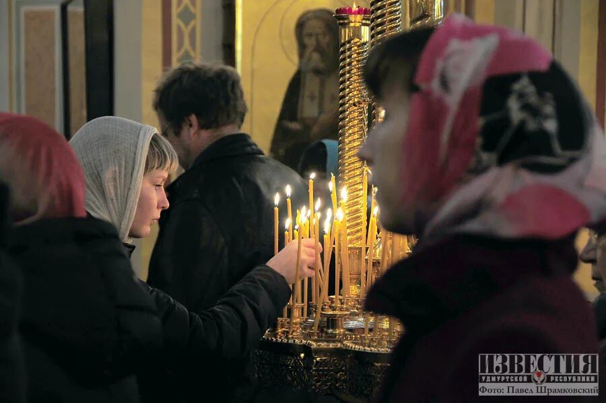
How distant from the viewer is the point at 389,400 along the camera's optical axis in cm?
171

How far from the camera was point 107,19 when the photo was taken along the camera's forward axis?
28.9 ft

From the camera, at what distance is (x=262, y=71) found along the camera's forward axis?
899 cm

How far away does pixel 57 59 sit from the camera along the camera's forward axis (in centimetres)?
931

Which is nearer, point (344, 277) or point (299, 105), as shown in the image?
point (344, 277)

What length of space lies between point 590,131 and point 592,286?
6190 mm

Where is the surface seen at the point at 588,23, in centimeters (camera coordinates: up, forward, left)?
(97, 894, -155)

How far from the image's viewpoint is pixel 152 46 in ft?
29.3

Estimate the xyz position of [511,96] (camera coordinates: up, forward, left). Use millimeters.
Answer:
(101, 1586, -201)

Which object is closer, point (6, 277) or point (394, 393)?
point (394, 393)

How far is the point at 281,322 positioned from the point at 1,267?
164 centimetres

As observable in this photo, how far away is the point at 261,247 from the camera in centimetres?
401

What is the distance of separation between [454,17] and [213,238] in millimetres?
2283

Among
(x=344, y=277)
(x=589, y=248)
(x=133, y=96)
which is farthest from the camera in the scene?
(x=133, y=96)

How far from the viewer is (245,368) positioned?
3.82m

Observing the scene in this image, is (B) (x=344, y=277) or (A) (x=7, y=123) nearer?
(A) (x=7, y=123)

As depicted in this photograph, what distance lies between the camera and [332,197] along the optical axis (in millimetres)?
3774

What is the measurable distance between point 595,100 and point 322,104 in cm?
146

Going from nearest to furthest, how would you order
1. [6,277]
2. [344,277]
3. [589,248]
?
1. [6,277]
2. [589,248]
3. [344,277]

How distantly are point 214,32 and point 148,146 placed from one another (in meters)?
5.58

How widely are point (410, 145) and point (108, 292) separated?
900 millimetres

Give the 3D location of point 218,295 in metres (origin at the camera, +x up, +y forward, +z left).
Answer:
(-0.22, 3.89, 0.20)

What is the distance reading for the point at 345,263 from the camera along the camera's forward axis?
3.59 meters
